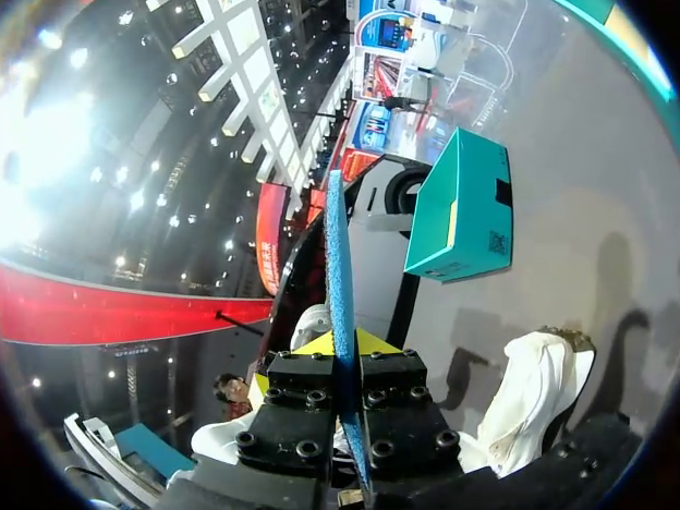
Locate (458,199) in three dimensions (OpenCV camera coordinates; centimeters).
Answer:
(21.9, -10.1, 38.1)

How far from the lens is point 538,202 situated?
0.29 metres

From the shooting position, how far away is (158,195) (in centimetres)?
402.1

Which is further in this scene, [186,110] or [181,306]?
[181,306]

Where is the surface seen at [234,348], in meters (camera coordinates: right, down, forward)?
(-3.369, 2.995, 6.438)

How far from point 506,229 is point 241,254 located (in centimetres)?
710.8

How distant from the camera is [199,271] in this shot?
5.46 m

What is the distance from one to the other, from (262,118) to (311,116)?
198.3cm

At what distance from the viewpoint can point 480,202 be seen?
38.1cm

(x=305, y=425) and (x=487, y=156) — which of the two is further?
(x=487, y=156)

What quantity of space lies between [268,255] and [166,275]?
303.1cm

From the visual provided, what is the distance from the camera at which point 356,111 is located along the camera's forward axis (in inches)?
272.85

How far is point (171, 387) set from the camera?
4.45 m

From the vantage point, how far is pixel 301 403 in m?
0.07

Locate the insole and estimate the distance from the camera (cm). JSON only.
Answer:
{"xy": [341, 268], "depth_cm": 9.8}

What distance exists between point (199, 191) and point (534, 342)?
6.37 m

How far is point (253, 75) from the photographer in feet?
15.63

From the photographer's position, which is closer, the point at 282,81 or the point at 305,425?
the point at 305,425
